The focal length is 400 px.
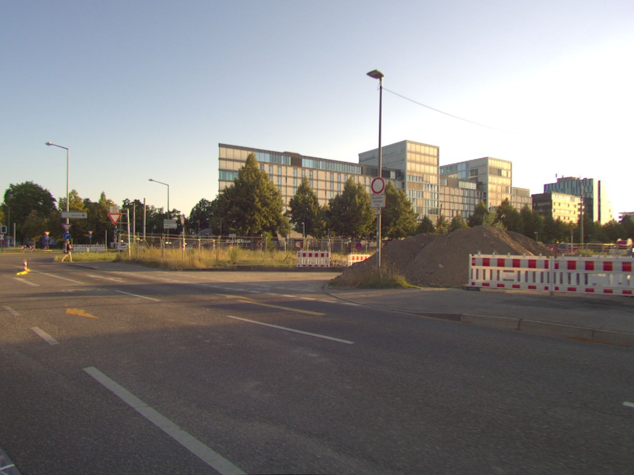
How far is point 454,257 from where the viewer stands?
15688 mm

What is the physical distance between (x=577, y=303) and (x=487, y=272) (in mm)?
5443

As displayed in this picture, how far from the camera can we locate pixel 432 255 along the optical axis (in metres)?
16.3

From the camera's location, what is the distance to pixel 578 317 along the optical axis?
717 cm

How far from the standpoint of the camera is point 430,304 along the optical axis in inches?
364

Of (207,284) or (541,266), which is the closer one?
(541,266)

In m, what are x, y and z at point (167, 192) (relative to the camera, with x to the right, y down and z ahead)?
(-21.00, -6.10, 54.04)

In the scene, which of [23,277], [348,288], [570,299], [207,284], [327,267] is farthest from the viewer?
[327,267]

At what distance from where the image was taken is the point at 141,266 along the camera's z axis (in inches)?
910

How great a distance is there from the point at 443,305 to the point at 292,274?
48.2 ft

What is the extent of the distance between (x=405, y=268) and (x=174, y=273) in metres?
12.1

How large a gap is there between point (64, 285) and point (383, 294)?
35.9 ft

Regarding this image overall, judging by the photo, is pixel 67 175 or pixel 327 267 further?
pixel 67 175

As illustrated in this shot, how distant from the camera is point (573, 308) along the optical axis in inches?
329

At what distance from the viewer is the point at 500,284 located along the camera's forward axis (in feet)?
40.2

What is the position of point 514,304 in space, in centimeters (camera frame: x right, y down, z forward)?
(427, 142, 896)

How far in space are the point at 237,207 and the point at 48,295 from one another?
48733 mm

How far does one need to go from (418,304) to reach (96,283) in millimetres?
11783

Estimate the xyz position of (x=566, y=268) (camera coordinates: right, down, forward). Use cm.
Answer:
(695, 85, 1164)

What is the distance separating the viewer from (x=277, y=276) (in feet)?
67.1

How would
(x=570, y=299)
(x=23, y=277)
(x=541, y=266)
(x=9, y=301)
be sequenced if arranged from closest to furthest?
(x=9, y=301), (x=570, y=299), (x=541, y=266), (x=23, y=277)

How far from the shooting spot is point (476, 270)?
1495 centimetres
